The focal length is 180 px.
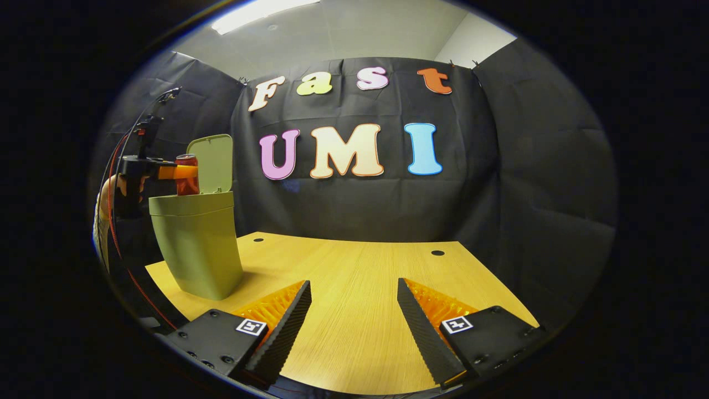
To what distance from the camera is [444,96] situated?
0.633 metres

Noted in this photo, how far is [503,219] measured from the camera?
620 millimetres

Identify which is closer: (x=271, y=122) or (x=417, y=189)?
(x=417, y=189)

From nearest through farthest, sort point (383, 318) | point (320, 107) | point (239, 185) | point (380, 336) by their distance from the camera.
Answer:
point (380, 336)
point (383, 318)
point (320, 107)
point (239, 185)

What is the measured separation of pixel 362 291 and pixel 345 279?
0.073m

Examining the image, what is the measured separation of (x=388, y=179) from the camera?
78.3 centimetres

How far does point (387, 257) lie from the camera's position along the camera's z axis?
0.584 meters

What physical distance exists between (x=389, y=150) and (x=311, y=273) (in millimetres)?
659

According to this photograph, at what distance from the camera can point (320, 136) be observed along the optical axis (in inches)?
33.11

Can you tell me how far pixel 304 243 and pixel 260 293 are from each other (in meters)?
0.435

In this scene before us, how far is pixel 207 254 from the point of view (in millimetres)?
290

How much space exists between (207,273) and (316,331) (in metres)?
0.261

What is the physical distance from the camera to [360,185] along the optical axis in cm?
82.1

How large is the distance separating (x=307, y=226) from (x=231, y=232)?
537mm

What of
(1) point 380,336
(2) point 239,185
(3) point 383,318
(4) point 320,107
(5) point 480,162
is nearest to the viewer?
(1) point 380,336

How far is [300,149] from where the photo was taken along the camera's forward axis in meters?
0.876

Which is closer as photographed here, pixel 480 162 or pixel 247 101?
pixel 480 162

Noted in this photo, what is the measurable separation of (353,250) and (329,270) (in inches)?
7.20

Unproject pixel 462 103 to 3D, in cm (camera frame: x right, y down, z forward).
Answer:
(55.5, -62.2, 59.2)

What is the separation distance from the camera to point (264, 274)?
46.3 cm

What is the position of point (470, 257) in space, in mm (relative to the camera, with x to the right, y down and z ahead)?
(407, 157, 498)

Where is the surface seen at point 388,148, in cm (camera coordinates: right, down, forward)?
(18.1, -35.3, 76.5)
